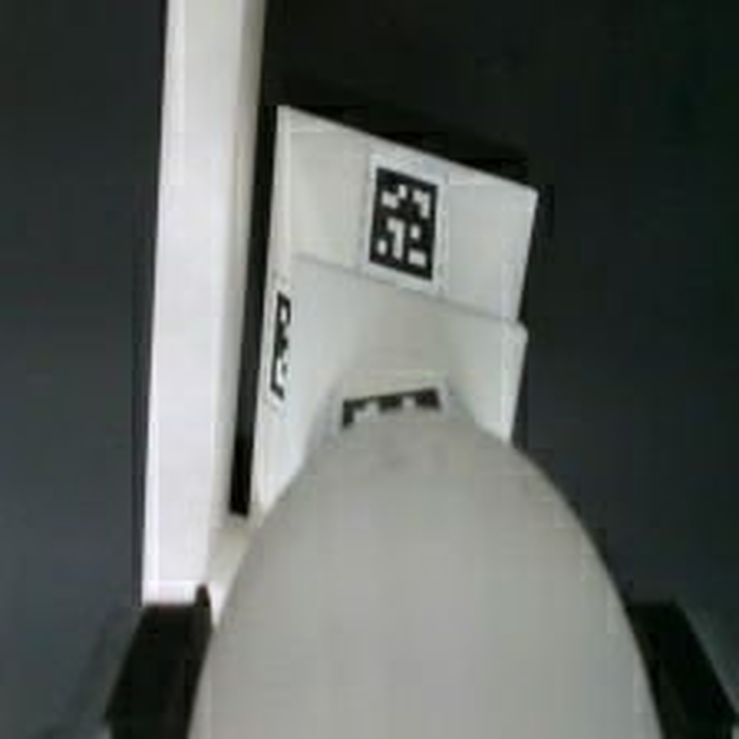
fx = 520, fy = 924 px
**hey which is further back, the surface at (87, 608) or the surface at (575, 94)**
The farther one is the surface at (87, 608).

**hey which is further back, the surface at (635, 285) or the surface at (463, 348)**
The farther one is the surface at (635, 285).

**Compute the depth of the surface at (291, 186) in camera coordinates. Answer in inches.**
It's roughly 6.4 inches from the lens.

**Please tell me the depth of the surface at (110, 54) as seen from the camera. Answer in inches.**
Around 6.6 inches.

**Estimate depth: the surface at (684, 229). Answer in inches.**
7.0 inches or so.

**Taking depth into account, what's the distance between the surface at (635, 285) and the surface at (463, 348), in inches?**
Best guess: 3.7 inches.

